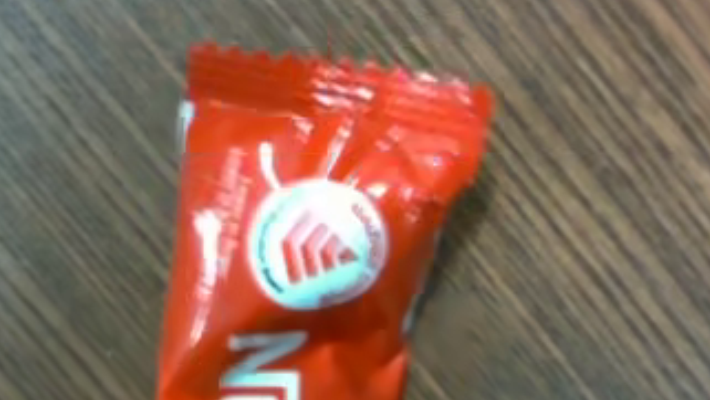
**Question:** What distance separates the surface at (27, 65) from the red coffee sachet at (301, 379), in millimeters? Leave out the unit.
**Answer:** 54

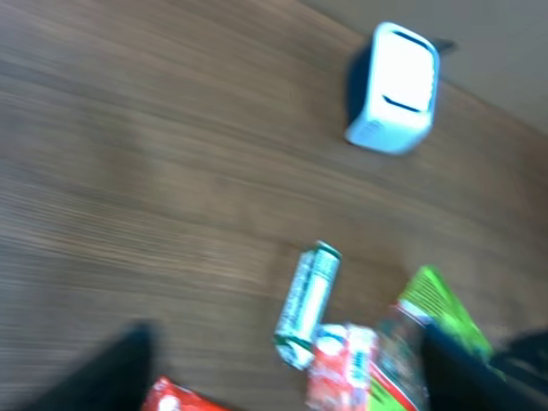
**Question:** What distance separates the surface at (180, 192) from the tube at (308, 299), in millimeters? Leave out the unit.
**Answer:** 150

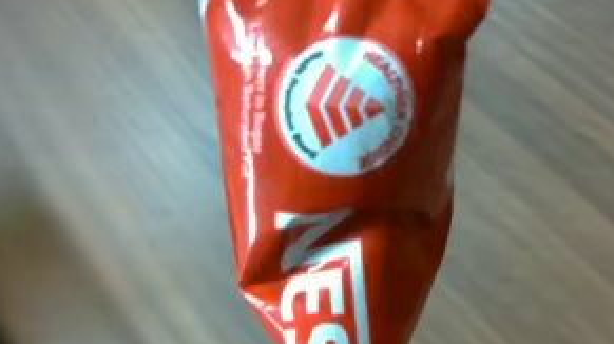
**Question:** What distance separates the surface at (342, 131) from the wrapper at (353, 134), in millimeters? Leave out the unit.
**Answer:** 1

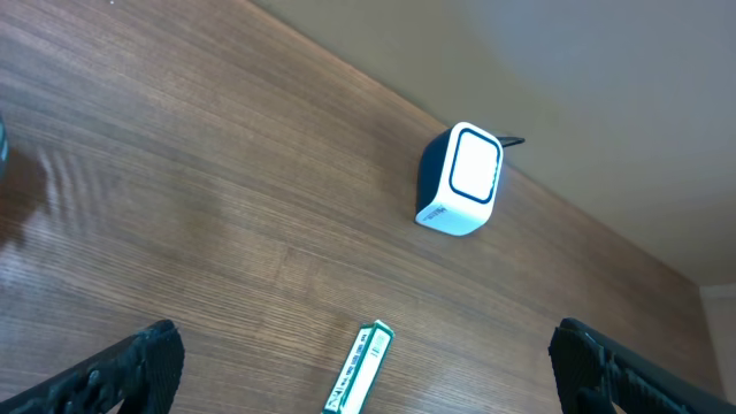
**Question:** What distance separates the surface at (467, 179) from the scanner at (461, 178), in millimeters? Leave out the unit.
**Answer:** 9

